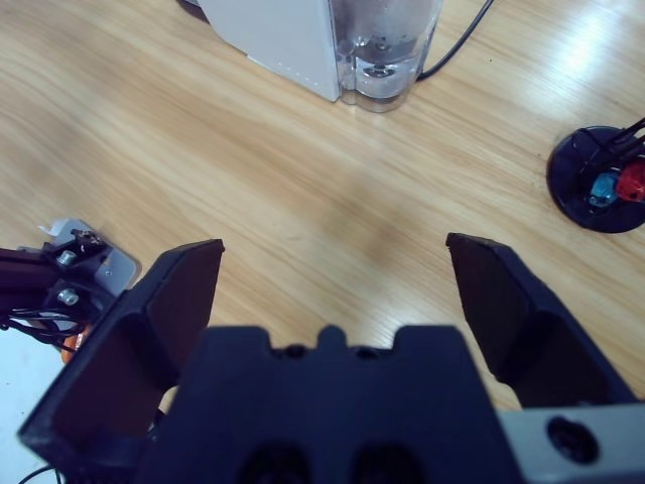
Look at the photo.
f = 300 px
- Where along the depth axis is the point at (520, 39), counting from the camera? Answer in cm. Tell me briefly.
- Estimated at 32.8 centimetres.
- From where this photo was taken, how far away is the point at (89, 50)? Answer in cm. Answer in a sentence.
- That's 38.5 centimetres.
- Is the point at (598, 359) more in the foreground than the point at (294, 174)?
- Yes.
